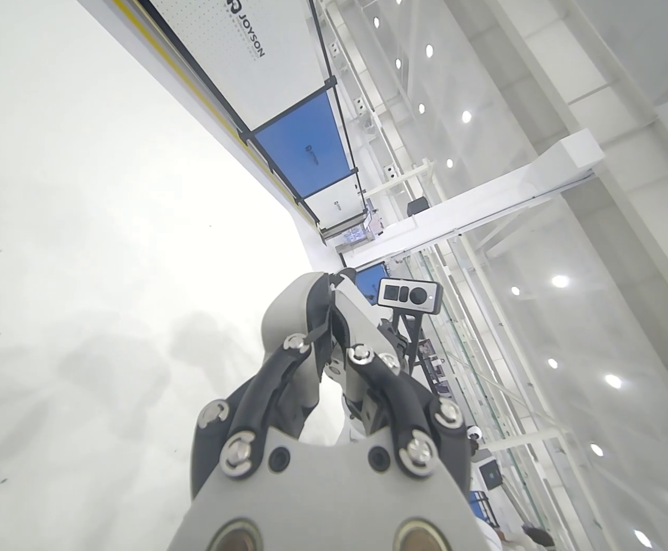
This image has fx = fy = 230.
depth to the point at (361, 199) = 313.1 cm
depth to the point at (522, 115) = 297.4 cm
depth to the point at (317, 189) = 265.8 cm
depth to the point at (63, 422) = 11.4 cm
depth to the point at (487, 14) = 293.0 cm
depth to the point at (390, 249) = 344.6 cm
